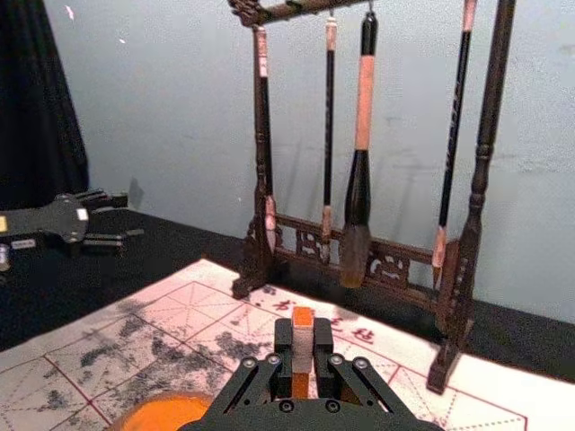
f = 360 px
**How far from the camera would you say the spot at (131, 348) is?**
37.4 centimetres

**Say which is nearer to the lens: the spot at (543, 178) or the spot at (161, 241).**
the spot at (543, 178)

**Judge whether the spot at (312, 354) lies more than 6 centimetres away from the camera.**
yes

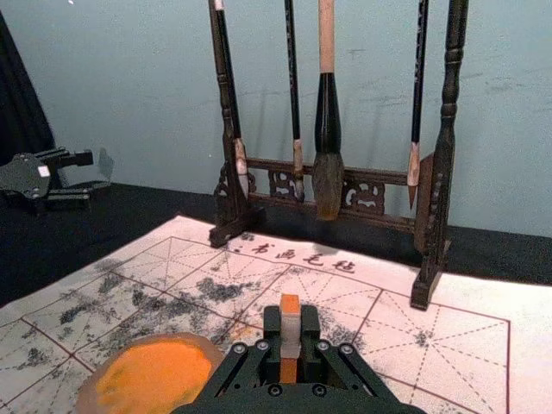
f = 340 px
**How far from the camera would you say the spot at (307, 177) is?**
51.9 centimetres

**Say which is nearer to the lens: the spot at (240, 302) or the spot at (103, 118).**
the spot at (240, 302)

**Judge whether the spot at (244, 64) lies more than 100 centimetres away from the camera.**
no

